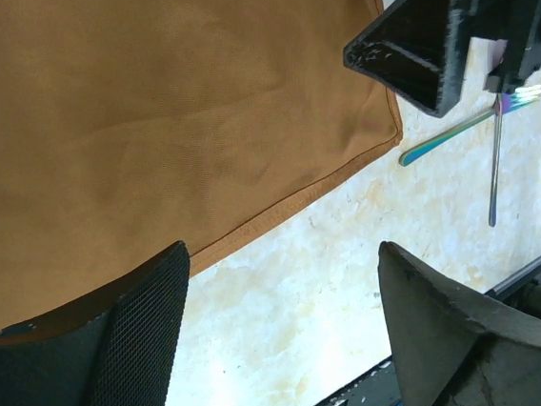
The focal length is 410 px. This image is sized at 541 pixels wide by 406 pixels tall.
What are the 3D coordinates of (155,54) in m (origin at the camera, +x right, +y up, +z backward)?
(-0.058, 0.075, -0.208)

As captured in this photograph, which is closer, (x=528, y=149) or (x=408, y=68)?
(x=408, y=68)

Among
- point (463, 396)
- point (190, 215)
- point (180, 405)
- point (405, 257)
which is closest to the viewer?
point (463, 396)

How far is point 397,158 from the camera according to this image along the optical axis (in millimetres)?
340

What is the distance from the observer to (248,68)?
9.44 inches

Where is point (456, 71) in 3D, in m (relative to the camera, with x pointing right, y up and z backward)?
(0.089, 0.063, -0.192)

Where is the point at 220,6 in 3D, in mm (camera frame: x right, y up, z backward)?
(-27, 106, -221)

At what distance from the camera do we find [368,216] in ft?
1.10

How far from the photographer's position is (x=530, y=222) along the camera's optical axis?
1.752 feet

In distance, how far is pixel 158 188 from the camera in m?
0.23

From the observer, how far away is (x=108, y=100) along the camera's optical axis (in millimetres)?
201

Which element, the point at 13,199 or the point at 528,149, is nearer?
the point at 13,199

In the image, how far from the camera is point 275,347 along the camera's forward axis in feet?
1.01

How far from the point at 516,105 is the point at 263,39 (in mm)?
325

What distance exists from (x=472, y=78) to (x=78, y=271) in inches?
14.37

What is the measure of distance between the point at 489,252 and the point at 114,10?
0.47m

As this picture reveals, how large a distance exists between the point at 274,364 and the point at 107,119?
0.21 metres

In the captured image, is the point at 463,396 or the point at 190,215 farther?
the point at 190,215

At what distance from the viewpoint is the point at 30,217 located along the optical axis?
0.636 feet

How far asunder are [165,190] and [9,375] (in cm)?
17.9

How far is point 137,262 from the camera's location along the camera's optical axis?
0.23 metres

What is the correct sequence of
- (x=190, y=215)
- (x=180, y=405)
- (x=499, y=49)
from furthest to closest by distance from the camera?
(x=499, y=49), (x=180, y=405), (x=190, y=215)

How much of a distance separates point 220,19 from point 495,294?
0.48 meters
